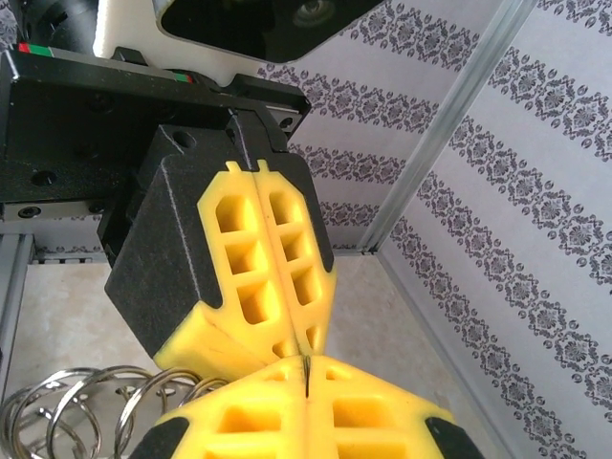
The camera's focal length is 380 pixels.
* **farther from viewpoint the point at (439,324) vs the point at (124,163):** The point at (439,324).
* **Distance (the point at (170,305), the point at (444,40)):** 0.718 meters.
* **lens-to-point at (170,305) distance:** 0.093 meters.
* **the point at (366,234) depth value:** 0.974 meters.
